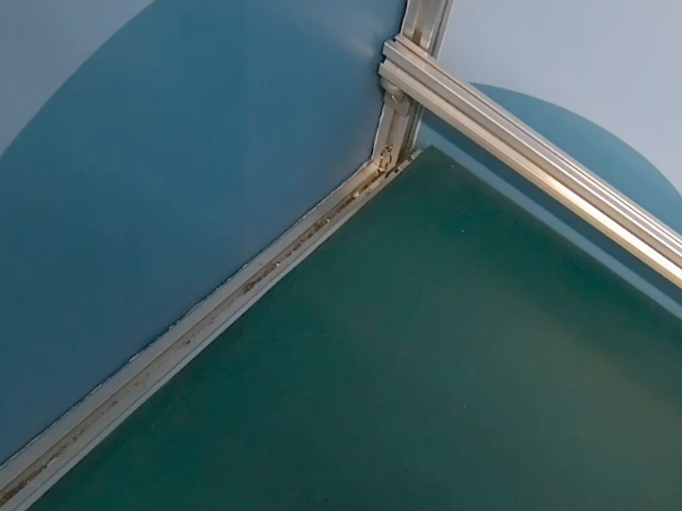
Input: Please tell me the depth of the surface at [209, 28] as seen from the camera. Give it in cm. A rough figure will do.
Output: 36 cm.
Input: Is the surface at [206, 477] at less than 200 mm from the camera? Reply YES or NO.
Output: NO.
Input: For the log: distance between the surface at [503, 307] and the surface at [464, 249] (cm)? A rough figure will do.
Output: 7 cm.
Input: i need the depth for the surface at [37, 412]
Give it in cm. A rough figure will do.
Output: 37 cm.
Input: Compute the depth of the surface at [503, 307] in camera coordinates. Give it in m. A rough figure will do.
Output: 0.49 m.
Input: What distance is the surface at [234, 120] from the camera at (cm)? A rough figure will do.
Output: 41 cm.
